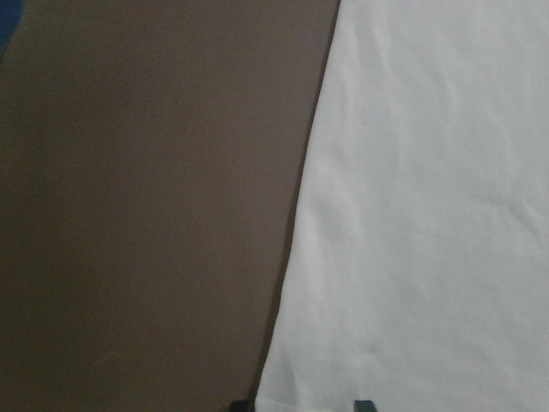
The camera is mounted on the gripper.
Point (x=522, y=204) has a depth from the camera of 19.5 centimeters.
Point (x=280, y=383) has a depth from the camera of 16.3 centimeters.
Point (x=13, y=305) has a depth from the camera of 15.3 centimeters.
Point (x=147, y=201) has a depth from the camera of 16.8 centimeters.
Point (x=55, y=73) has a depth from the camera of 17.1 centimeters.
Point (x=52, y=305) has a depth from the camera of 15.5 centimeters.
